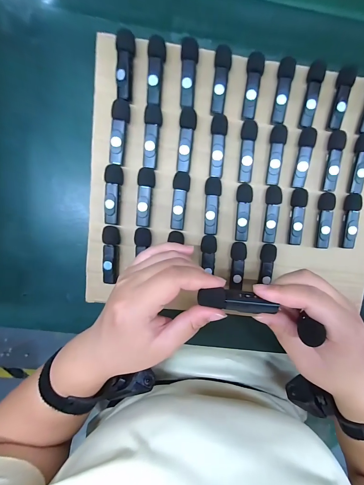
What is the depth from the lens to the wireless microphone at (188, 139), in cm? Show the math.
Opposite edges: (188, 107), (185, 172)
Actual span parallel to the image plane ~ 7.3 cm
Span in pixels = sqrt((188 - 185)**2 + (172 - 107)**2) = 65 px
Focal length ~ 250 px
Depth = focal length * actual span / span in pixels = 250 * 7.3 / 65 = 28.1 cm
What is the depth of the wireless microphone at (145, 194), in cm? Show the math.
Opposite edges: (146, 167), (144, 227)
Actual span parallel to the image plane ~ 6.8 cm
Span in pixels = sqrt((146 - 144)**2 + (227 - 167)**2) = 60 px
Depth = focal length * actual span / span in pixels = 250 * 6.8 / 60 = 28.3 cm
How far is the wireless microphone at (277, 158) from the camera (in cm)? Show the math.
Opposite edges: (280, 123), (271, 185)
Actual span parallel to the image plane ~ 7.1 cm
Span in pixels = sqrt((280 - 271)**2 + (185 - 123)**2) = 63 px
Depth = focal length * actual span / span in pixels = 250 * 7.1 / 63 = 28.2 cm
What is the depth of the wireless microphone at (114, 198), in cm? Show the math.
Opposite edges: (114, 164), (113, 224)
Actual span parallel to the image plane ~ 6.9 cm
Span in pixels = sqrt((114 - 113)**2 + (224 - 164)**2) = 60 px
Depth = focal length * actual span / span in pixels = 250 * 6.9 / 60 = 28.8 cm
